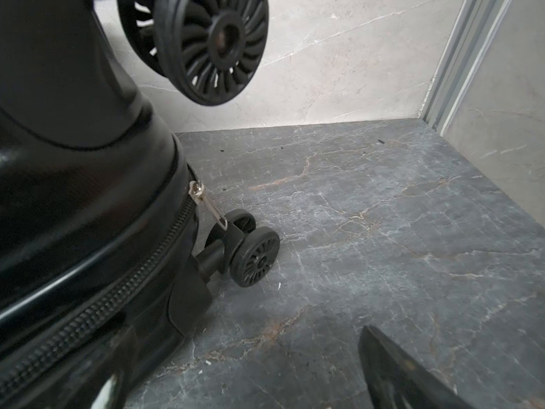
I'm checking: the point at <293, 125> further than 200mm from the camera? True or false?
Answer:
True.
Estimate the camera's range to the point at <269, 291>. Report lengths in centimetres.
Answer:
20.2cm, roughly.
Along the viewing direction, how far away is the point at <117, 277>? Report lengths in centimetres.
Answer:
It's 9.3cm away.
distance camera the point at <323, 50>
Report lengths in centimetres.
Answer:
About 37.4cm.
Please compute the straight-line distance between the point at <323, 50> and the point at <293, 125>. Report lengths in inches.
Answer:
Close to 4.5in.
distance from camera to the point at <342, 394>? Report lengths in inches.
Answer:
Roughly 6.1in from the viewpoint.
